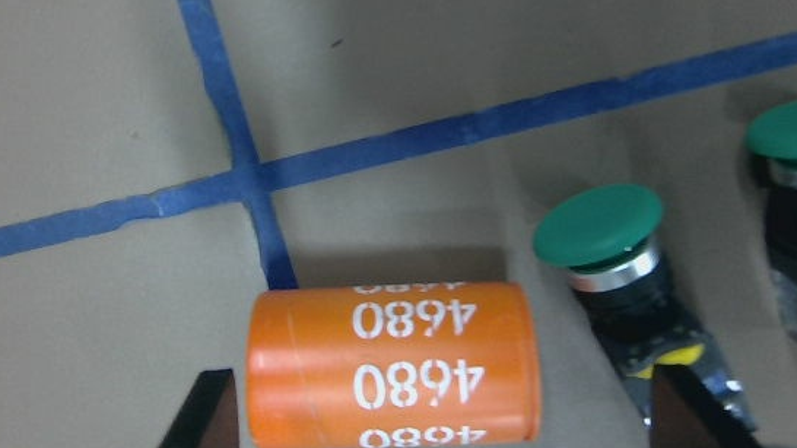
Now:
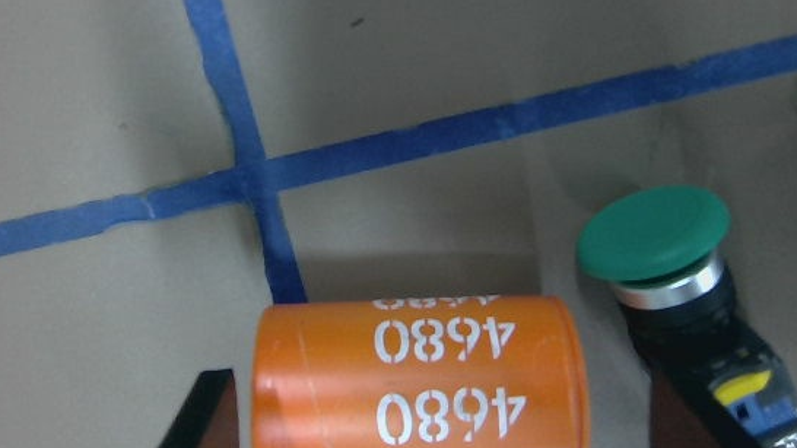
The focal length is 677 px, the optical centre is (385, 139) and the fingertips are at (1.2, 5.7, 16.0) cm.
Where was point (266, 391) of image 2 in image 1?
[259, 365]
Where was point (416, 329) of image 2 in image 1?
[390, 309]
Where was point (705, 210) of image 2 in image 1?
[642, 204]
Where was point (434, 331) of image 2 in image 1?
[405, 312]
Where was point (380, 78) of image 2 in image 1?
[358, 91]
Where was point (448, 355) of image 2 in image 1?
[417, 331]
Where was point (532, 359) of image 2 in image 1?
[489, 335]
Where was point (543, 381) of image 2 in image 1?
[499, 354]
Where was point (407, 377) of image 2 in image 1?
[380, 350]
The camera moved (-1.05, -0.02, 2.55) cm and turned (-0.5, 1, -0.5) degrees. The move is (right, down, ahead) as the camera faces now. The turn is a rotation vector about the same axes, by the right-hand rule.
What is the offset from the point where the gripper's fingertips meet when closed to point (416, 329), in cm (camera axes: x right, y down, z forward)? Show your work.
Match in image 1: (390, 309)
Lens distortion: small
Without the rotation = (390, 309) rotated by (0.5, -1, 0.5) degrees = (377, 303)
Shift in x = 377 - 416 = -39 px
Pixels from centre = 377 - 385 = -8 px
Depth = (focal length · move right - pixels from centre · move ahead) / shift = (677 · (-1.05) - (-8) · 2.55) / (-39) = (-710.85 - (-20.4)) / (-39) = -690.45 / (-39) = 17.7 cm
Right of the camera = (x - centre x) · depth / focal length = (416 - 385) · 17.7 / 677 = 0.8 cm
Down from the camera = (y - centre y) · depth / focal length = (329 - 139) · 17.7 / 677 = 5.0 cm
From the fingertips = (right, down, depth) - fingertips = (0.8, 5.0, 17.7) - (1.2, 5.7, 16.0) = (-0.4, -0.7, 1.7) cm
Between the fingers? no
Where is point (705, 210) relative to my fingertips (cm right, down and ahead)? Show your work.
Match in image 1: (642, 204)
Lens distortion: small
Without the rotation = (642, 204) rotated by (0.5, -1, 0.5) degrees = (628, 200)
Shift in x = 628 - 705 = -77 px
Pixels from centre = 628 - 385 = 243 px
Depth = (focal length · move right - pixels from centre · move ahead) / shift = (677 · (-1.05) - 243 · 2.55) / (-77) = (-710.85 - 619.65) / (-77) = -1330.5 / (-77) = 17.3 cm
Right of the camera = (x - centre x) · depth / focal length = (705 - 385) · 17.3 / 677 = 8.2 cm
Down from the camera = (y - centre y) · depth / focal length = (210 - 139) · 17.3 / 677 = 1.8 cm
From the fingertips = (right, down, depth) - fingertips = (8.2, 1.8, 17.3) - (1.2, 5.7, 16.0) = (7.0, -3.9, 1.3) cm
Between the fingers? no
